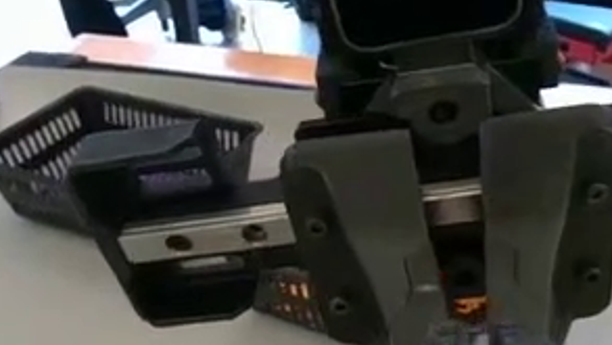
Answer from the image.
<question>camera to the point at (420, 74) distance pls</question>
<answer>The point at (420, 74) sits about 163mm away.</answer>
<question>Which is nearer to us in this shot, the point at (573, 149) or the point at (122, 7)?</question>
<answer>The point at (573, 149) sits closer.</answer>
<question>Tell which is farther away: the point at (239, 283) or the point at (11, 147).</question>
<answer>The point at (11, 147), I'd say.</answer>
